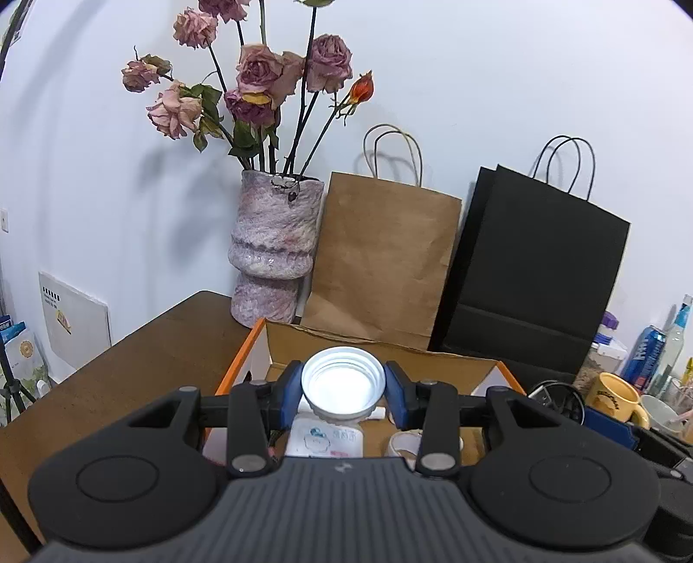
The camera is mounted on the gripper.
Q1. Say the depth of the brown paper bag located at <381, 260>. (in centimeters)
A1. That's 47.5 centimeters.

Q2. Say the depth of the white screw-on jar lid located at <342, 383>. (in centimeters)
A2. That's 13.4 centimeters.

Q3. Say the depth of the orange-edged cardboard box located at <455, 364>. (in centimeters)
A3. That's 40.8 centimeters.

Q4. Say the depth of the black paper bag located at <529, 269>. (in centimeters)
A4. That's 39.8 centimeters.

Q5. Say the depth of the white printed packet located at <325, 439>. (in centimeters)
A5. That's 24.0 centimeters.

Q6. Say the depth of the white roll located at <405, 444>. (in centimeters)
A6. That's 29.4 centimeters.

